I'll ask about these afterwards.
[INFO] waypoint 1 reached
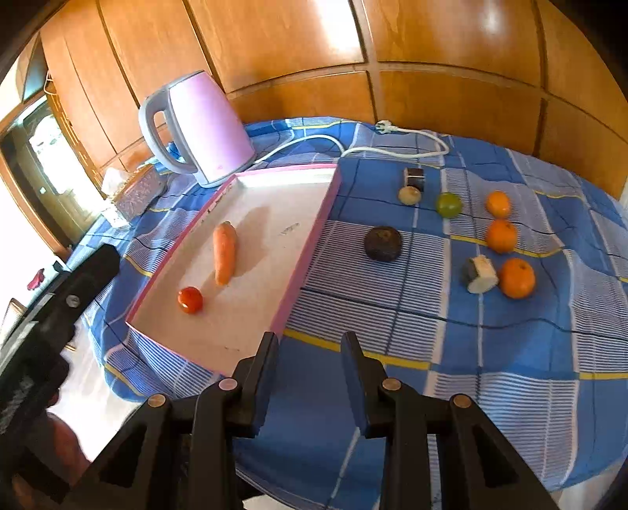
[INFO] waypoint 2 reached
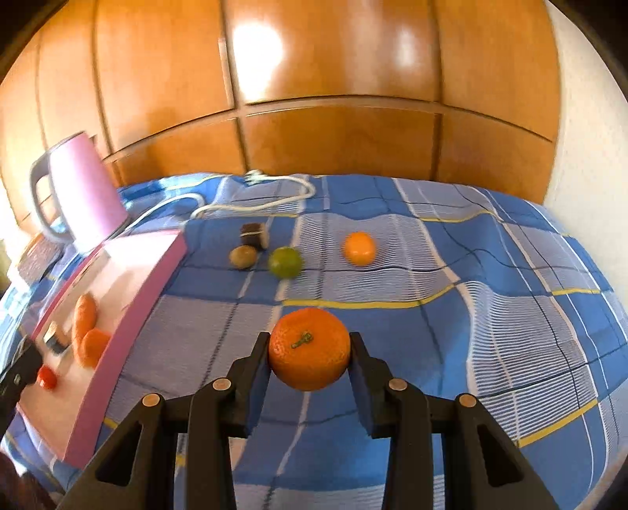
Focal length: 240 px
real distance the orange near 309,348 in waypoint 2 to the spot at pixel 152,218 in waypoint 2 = 0.436 meters
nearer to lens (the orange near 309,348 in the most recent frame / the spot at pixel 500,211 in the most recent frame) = the orange near 309,348 in the most recent frame
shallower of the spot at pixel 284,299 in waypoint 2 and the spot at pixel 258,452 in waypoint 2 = the spot at pixel 258,452 in waypoint 2
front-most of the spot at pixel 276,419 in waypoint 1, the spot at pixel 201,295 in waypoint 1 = the spot at pixel 276,419 in waypoint 1
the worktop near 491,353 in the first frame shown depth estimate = 0.143 meters
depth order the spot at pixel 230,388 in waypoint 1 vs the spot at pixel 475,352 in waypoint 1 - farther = the spot at pixel 475,352 in waypoint 1
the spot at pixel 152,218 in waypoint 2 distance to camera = 0.383 meters
